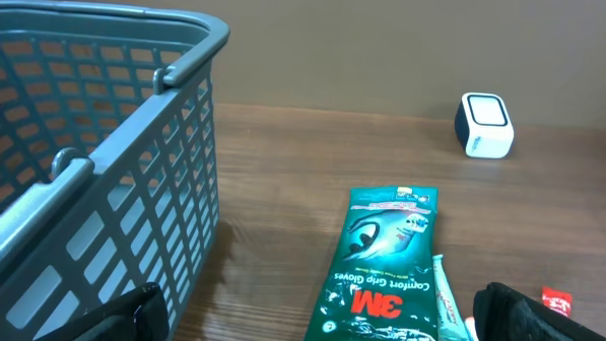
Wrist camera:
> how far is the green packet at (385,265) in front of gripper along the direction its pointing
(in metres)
About 0.252 metres.
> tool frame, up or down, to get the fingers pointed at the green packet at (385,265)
Down.
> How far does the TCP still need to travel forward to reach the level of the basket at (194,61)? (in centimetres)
About 19.9 centimetres.
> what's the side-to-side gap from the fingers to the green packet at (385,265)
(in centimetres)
Right: 7.3 centimetres.
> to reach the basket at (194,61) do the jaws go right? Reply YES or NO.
NO.
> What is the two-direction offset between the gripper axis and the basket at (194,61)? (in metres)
Left: 0.102 metres / up: 0.046 metres.
